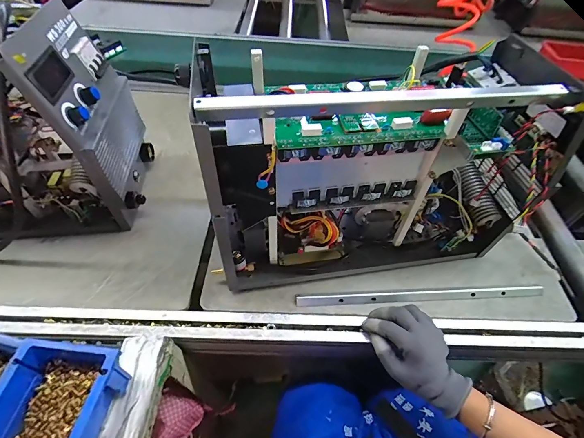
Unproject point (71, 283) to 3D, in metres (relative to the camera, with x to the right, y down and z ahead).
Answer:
(-0.345, 0.101, 0.510)

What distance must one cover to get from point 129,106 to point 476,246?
654 millimetres

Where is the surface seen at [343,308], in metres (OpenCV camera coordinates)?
(0.082, 0.140, 0.488)

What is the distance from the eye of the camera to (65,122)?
41.4cm

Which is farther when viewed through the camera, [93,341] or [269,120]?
[93,341]

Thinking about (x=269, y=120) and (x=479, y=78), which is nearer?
(x=269, y=120)

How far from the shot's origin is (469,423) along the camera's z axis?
39.0cm

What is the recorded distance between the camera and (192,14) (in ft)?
3.96

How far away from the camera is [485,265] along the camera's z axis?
21.43 inches

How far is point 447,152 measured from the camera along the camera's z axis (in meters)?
0.39

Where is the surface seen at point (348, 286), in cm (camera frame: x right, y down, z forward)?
(9.3, 10.9, 50.8)

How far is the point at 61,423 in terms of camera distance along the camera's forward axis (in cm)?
35.0

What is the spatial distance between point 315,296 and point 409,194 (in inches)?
8.40

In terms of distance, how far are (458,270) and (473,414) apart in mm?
226

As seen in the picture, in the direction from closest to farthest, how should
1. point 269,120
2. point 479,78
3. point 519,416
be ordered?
point 269,120
point 519,416
point 479,78

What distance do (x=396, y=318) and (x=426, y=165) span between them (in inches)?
8.51

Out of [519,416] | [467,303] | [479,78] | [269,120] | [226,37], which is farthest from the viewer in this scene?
[226,37]

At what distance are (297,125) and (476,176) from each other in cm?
31.9

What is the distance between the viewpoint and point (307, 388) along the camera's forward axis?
0.54 metres

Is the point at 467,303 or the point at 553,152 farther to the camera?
the point at 467,303

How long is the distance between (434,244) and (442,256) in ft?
0.08

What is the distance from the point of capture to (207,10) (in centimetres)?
124.1

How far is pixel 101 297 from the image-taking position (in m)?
0.50
